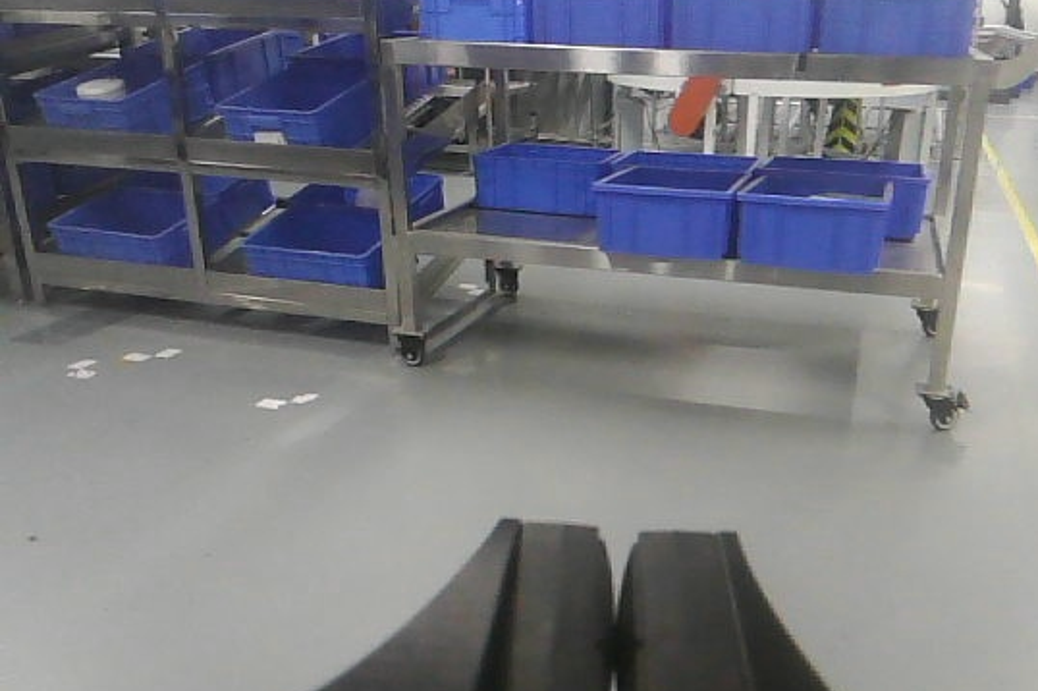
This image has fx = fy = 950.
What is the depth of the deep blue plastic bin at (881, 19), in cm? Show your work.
Real size ≈ 33.5 cm
Edge pixels: (819, 19), (973, 19)
Size in pixels = 973 − 819 = 154 px
Depth = focal length × real size / size in pixels = 950 × 33.5 / 154 = 206.7 cm
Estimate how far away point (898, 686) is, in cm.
150.9
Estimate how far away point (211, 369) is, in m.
2.687
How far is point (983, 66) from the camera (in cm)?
205.3
